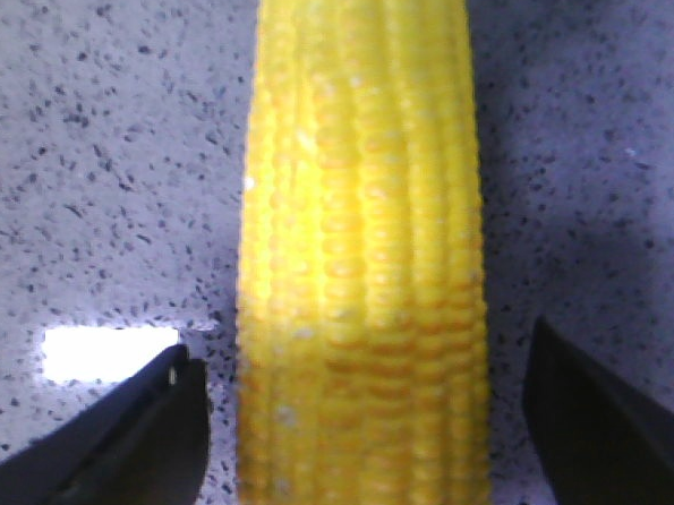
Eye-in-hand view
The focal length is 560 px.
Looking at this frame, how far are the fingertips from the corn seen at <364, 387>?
0.021 meters, roughly.

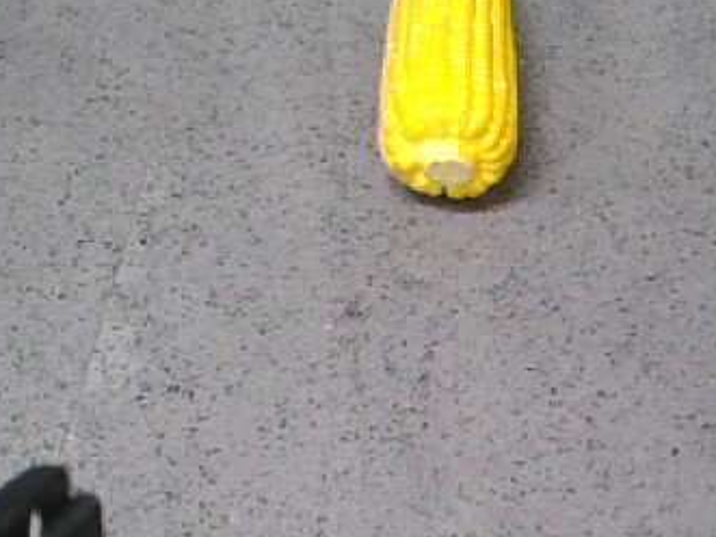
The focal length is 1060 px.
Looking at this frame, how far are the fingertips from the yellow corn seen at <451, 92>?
0.273 meters, roughly.

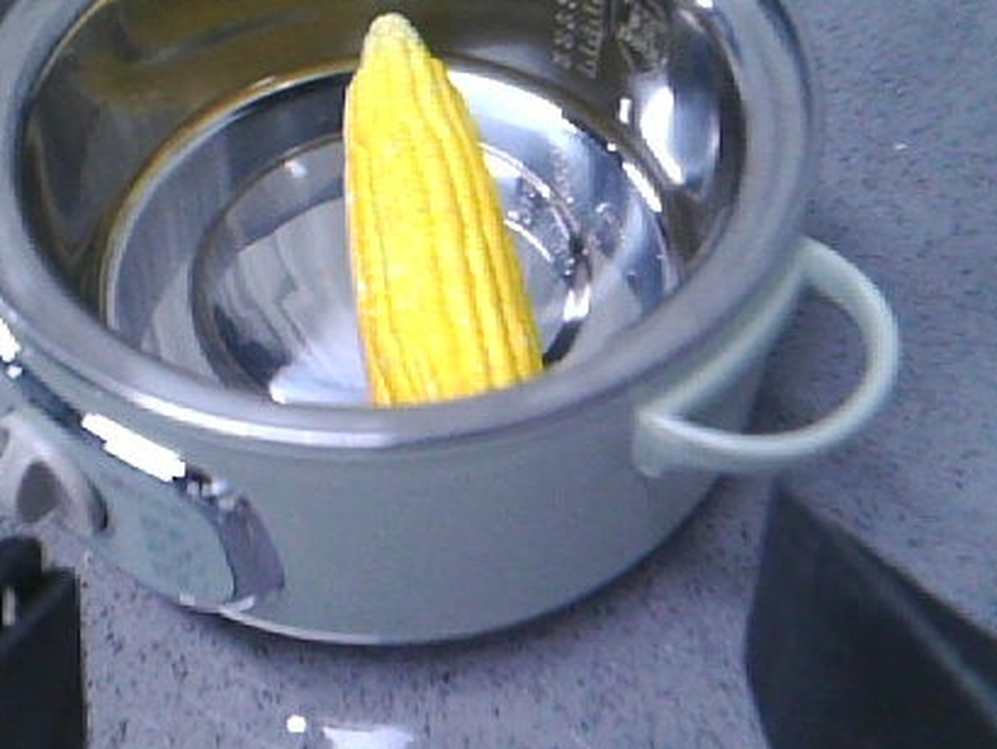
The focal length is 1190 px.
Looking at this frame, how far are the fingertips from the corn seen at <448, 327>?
0.211 meters, roughly.

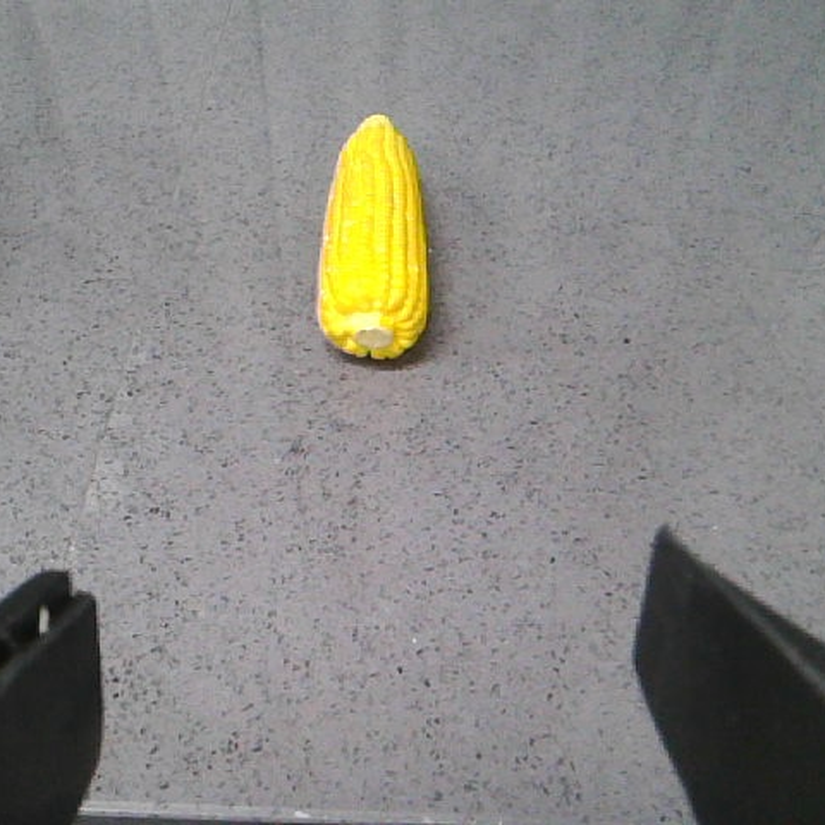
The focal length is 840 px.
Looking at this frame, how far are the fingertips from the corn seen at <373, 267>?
0.275 meters, roughly.

